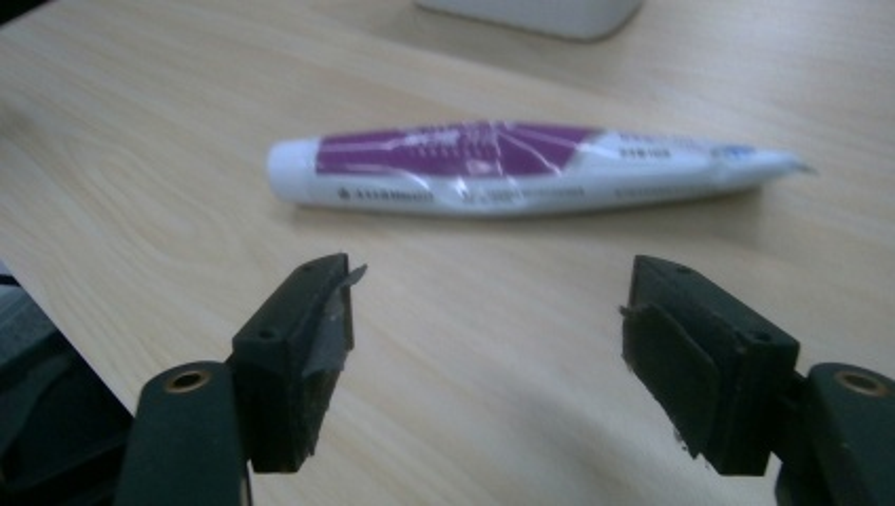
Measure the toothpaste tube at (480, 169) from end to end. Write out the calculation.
Real size ≈ 19.5 cm
Opposite edges: (269, 169), (801, 169)
Size in the image = 801 - 269 = 532 px
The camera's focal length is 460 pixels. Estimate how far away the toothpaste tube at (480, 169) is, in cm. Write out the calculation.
Distance from the camera = focal length · real size / size in the image = 460 · 19.5 / 532 = 16.9 cm
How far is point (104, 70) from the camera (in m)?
0.324
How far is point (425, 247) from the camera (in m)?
0.189
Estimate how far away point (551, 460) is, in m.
0.136
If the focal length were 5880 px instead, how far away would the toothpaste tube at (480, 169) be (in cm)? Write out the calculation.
Distance from the camera = focal length · real size / size in the image = 5880 · 19.5 / 532 = 215.5 cm
